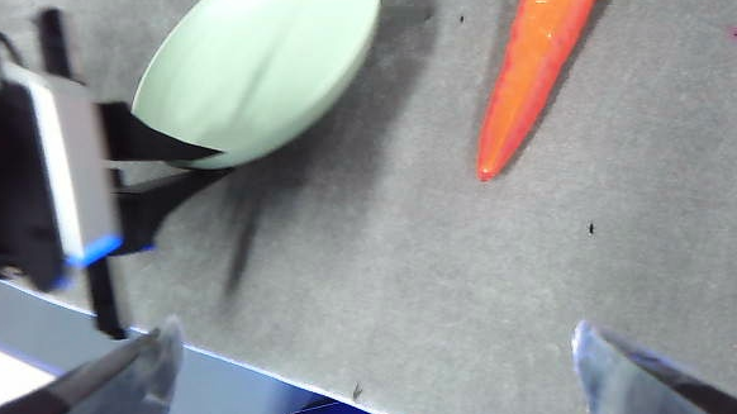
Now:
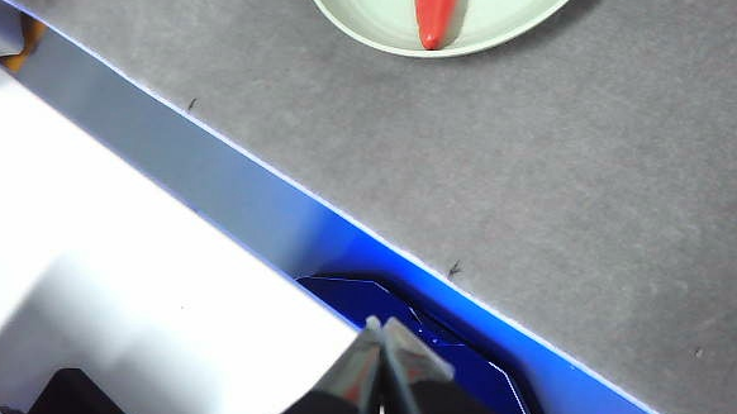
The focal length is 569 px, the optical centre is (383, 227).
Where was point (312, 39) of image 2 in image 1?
[188, 214]
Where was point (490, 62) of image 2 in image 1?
[341, 192]
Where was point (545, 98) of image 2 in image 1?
[393, 211]
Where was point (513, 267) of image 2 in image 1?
[407, 373]
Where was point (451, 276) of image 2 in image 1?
[356, 399]
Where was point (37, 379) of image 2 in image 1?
out of view
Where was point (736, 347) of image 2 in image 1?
hidden
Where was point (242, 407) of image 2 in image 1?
out of view
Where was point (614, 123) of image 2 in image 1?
[456, 217]
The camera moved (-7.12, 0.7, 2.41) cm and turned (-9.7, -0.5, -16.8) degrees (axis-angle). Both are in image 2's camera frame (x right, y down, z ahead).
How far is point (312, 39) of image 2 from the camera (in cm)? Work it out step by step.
In image 1: (188, 214)
Lens distortion: small
With the camera's turn undone = (188, 214) rotated by (9.7, 0.5, 16.8) degrees = (215, 61)
Parallax in x = 215 - 312 = -97 px
Pixels from centre = 215 - 383 = -168 px
Depth = (focal length × move right - pixels from centre × move ahead) / parallax = (569 × (-7.12) - (-168) × 2.41) / (-97) = (-4051.28 - (-404.88)) / (-97) = -3646.4 / (-97) = 37.6 cm
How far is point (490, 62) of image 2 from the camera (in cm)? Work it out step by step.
In image 1: (341, 192)
Lens distortion: small
With the camera's turn undone = (341, 192) rotated by (9.7, 0.5, 16.8) degrees = (371, 84)
Parallax in x = 371 - 490 = -119 px
Pixels from centre = 371 - 383 = -12 px
Depth = (focal length × move right - pixels from centre × move ahead) / parallax = (569 × (-7.12) - (-12) × 2.41) / (-119) = (-4051.28 - (-28.92)) / (-119) = -4022.36 / (-119) = 33.8 cm
